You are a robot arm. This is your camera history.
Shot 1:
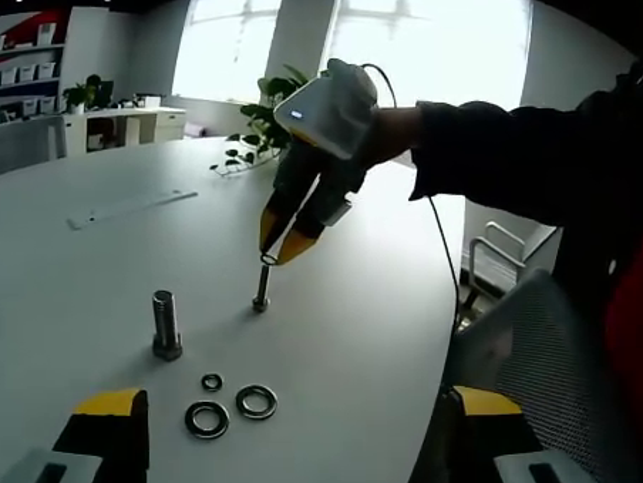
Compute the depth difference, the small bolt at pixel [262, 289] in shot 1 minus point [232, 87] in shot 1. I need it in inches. -110.0 inches
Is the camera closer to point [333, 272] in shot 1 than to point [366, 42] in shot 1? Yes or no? yes
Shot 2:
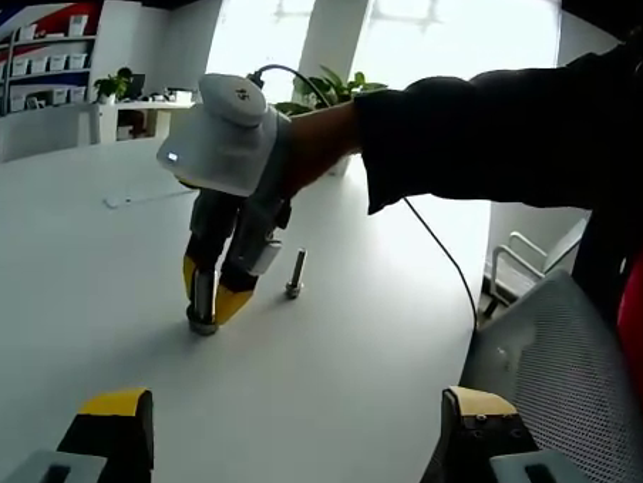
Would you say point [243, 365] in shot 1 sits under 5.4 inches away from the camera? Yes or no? no
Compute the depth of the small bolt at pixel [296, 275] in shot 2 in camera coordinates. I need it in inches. 13.9 inches
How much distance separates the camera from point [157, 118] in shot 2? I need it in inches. 112.4 inches
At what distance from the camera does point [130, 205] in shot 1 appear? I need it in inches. 20.1 inches
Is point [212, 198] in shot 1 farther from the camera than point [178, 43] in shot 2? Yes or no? no
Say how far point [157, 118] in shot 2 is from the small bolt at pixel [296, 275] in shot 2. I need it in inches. 134.4 inches
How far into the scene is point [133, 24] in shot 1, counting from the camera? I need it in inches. 130.0 inches
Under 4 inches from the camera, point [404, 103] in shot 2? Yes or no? no
